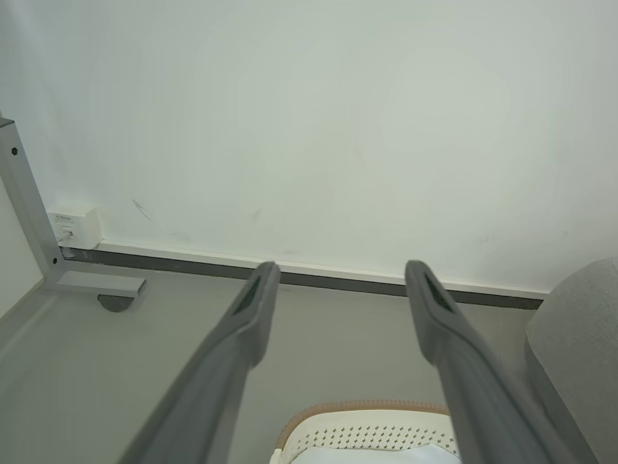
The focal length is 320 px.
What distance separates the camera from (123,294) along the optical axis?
26.42 inches

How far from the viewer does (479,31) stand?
53.5cm

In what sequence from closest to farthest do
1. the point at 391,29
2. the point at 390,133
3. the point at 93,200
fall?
the point at 391,29 < the point at 390,133 < the point at 93,200

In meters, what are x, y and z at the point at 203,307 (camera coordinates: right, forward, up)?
(-0.244, 0.747, -0.176)

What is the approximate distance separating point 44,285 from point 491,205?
0.972 meters

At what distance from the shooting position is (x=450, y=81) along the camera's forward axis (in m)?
0.578

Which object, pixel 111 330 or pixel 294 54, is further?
pixel 111 330

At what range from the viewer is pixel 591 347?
45.8 cm

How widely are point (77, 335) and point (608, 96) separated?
116.2cm

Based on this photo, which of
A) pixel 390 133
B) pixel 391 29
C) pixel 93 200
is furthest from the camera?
pixel 93 200

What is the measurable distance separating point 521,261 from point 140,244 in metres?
0.968

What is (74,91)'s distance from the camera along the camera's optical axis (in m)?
0.630

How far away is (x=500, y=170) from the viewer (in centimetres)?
65.7

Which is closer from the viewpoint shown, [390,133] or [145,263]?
[390,133]

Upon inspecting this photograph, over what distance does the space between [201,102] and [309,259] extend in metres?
0.417

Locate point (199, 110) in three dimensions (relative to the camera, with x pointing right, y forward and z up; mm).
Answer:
(-211, 635, 235)

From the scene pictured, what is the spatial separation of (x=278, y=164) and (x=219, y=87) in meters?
0.178

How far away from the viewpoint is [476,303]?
2.761ft

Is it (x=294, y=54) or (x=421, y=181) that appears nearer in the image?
(x=294, y=54)

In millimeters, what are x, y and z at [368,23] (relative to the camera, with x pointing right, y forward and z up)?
(103, 545, 360)

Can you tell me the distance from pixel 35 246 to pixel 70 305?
0.527 ft

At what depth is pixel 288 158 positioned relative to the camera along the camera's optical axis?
2.207 feet

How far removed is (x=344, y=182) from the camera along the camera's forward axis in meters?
0.692
